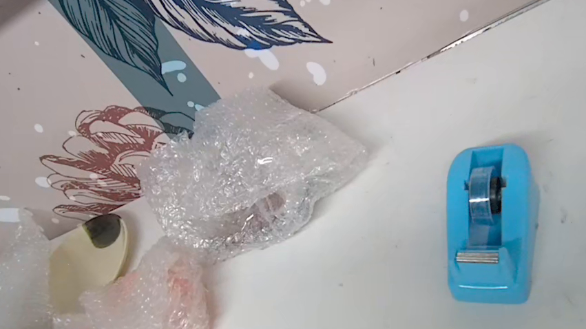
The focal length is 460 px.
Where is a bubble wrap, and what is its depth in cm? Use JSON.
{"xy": [236, 184], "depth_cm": 41.2}
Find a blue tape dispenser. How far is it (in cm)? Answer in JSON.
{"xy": [489, 184], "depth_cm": 30.8}
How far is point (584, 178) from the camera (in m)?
0.330
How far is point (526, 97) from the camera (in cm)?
39.5
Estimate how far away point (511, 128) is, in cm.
38.5
